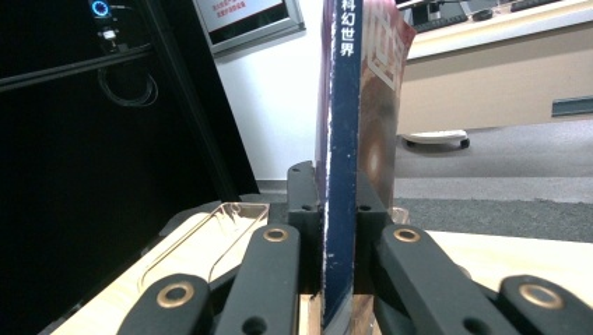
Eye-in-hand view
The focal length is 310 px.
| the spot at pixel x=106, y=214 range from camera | 1.4 m |
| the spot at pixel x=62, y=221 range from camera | 1.2 m |
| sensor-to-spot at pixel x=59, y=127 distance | 1.2 m |
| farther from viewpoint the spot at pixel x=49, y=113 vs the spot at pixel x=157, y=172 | the spot at pixel x=157, y=172 |
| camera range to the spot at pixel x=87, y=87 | 1.3 m |
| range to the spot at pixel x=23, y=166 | 1.1 m |
